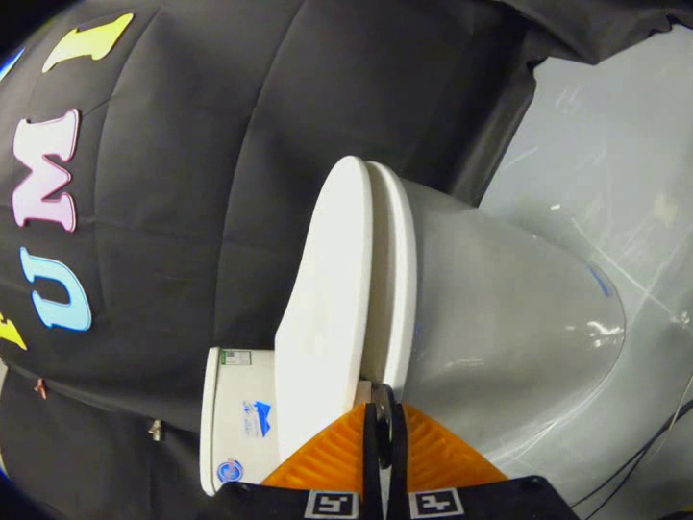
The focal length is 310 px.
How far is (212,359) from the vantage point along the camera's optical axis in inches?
21.83

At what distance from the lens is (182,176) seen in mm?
611

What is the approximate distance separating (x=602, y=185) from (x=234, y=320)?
2.986ft

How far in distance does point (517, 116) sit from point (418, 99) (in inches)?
9.93

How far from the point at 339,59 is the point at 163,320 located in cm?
86.4

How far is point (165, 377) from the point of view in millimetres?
875

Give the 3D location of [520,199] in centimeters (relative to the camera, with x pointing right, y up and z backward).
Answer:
(34.9, 14.9, -56.3)

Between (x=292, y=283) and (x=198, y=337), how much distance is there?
0.35 m

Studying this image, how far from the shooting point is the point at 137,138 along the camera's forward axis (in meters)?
0.54

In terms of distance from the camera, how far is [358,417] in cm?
11.6

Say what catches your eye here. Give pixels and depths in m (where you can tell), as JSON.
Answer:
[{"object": "seat", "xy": [392, 280]}, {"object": "shiny grey floor", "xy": [656, 212]}, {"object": "bowl", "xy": [520, 326]}, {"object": "tank", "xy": [235, 419], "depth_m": 0.447}, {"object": "black cloth wall", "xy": [193, 191], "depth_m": 0.633}]

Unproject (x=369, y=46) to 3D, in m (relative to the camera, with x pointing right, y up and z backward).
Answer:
(0.029, 0.524, -0.521)

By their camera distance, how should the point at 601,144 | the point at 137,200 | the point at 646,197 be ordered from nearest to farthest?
1. the point at 646,197
2. the point at 601,144
3. the point at 137,200

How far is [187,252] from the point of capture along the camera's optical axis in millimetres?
699

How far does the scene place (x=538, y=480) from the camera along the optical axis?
0.175ft

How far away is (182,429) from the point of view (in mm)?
1025

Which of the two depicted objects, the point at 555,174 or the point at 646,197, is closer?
the point at 646,197

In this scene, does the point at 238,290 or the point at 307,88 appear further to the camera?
the point at 238,290
